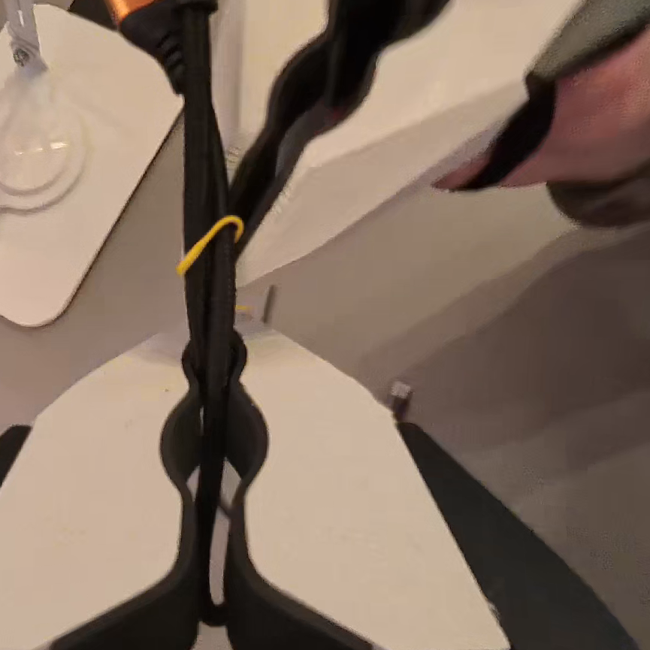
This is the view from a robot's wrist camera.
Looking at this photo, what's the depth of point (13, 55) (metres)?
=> About 0.425 m.
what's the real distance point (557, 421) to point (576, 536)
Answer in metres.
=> About 0.067 m.
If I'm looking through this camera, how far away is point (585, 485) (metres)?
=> About 0.384 m.
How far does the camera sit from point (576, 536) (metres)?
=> About 0.377 m.
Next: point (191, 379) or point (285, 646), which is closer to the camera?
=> Point (285, 646).
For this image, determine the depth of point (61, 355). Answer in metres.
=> About 0.399 m.
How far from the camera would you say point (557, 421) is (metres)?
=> About 0.393 m.
